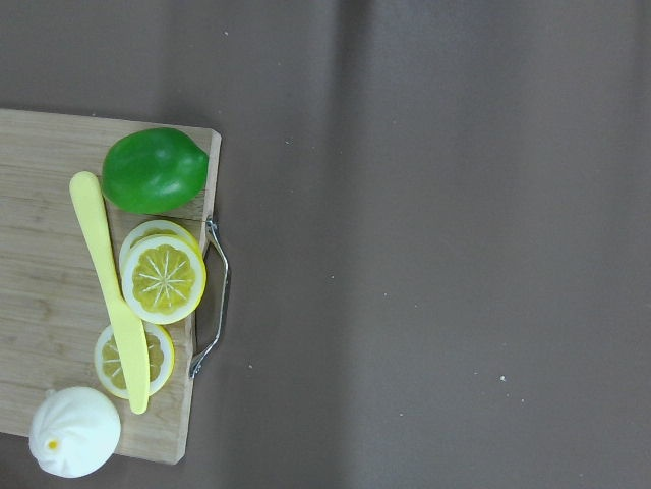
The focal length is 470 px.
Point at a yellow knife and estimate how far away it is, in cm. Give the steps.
Pixel: (84, 185)
Endpoints: (82, 172), (147, 403)
Apparent span = √((147 − 82)² + (403 − 172)²) = 240 px
Actual span ≈ 16.8 cm
Depth = focal length × actual span ÷ apparent span = 470 × 16.8 ÷ 240 = 32.9 cm
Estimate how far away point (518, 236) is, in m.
0.321
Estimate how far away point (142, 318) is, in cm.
31.7
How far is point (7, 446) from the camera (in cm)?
36.1
